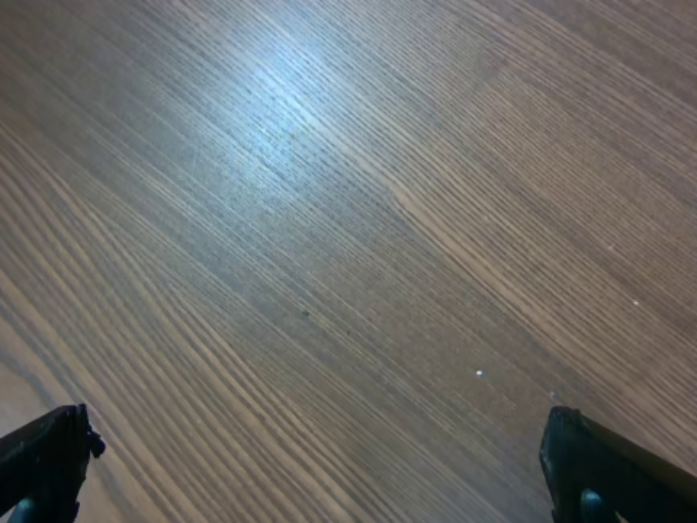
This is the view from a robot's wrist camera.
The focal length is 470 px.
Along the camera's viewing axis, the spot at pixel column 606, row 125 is 26.0 cm out.
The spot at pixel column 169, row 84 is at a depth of 28.3 cm.
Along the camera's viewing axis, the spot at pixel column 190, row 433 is 27.3 cm out.
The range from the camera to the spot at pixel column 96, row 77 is 28.7 cm.
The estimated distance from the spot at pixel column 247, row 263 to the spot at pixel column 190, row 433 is 10.6 cm.
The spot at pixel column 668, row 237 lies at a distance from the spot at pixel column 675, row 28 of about 11.1 cm.
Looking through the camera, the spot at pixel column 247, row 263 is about 27.4 cm away.
